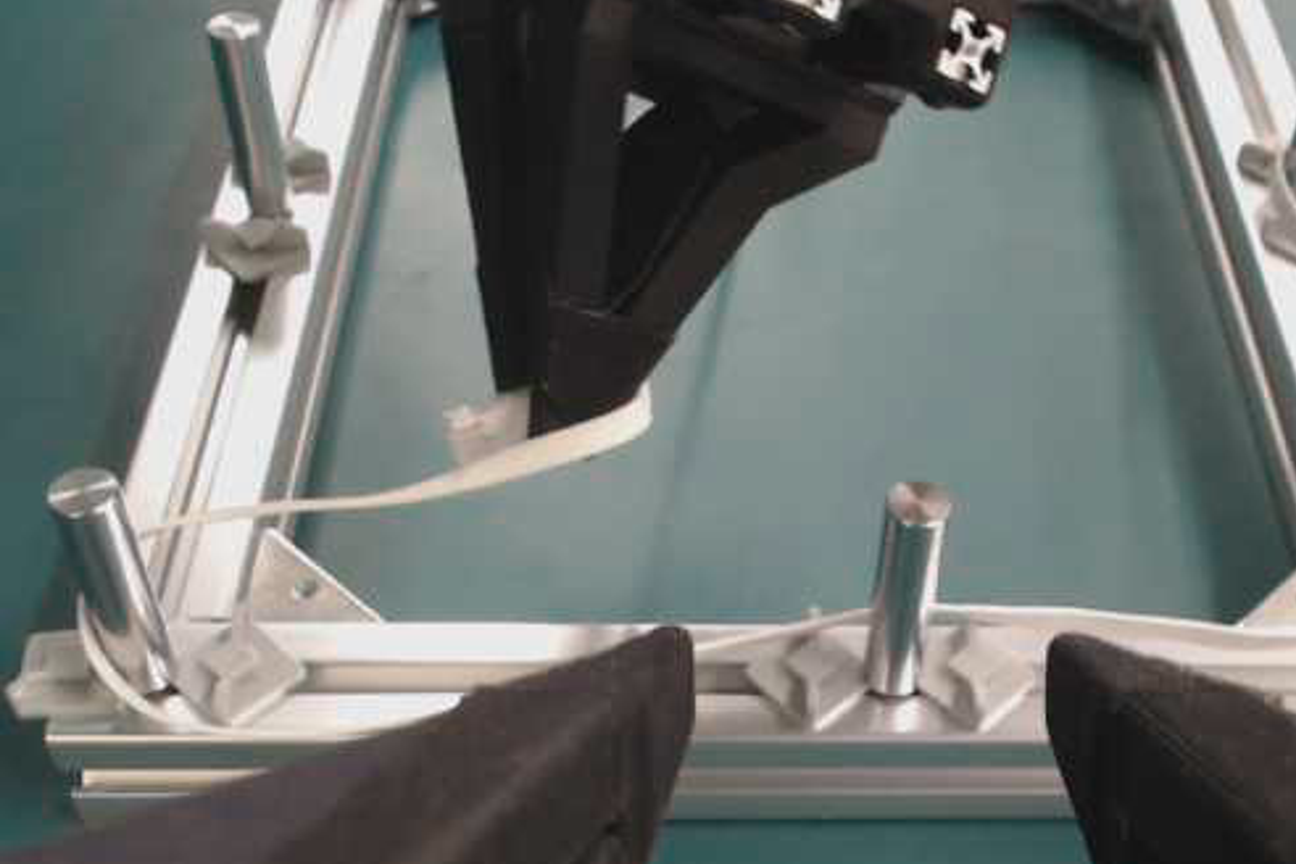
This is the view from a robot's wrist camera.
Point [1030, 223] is 0.0cm above the table.
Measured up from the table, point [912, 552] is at 7.2cm.
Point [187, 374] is 2.5cm above the table.
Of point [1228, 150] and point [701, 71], point [1228, 150] is lower.
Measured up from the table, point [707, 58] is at 16.4cm.
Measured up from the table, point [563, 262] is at 13.8cm.
